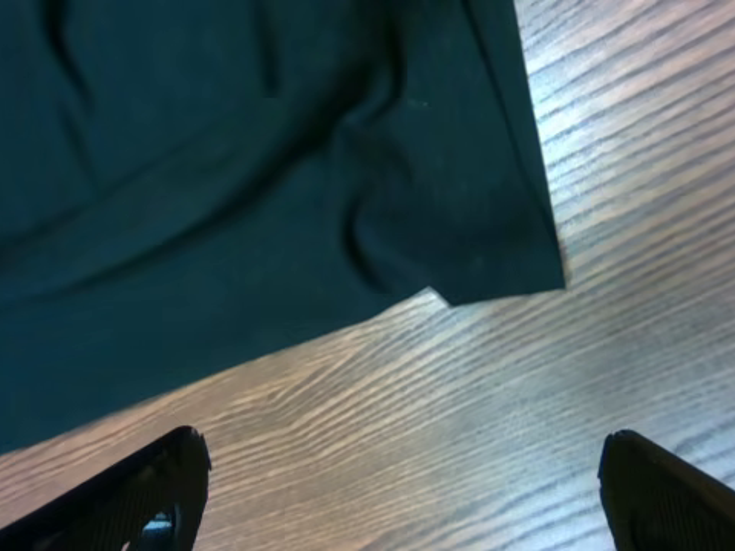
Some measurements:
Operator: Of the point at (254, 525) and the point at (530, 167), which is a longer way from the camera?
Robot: the point at (254, 525)
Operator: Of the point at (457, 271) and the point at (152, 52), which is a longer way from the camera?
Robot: the point at (152, 52)
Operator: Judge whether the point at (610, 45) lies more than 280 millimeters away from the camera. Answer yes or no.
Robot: no
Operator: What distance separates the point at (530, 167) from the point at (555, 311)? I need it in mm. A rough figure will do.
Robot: about 61 millimeters
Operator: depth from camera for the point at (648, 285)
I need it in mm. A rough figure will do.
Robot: about 190 millimeters
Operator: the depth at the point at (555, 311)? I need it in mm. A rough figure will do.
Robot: about 206 millimeters
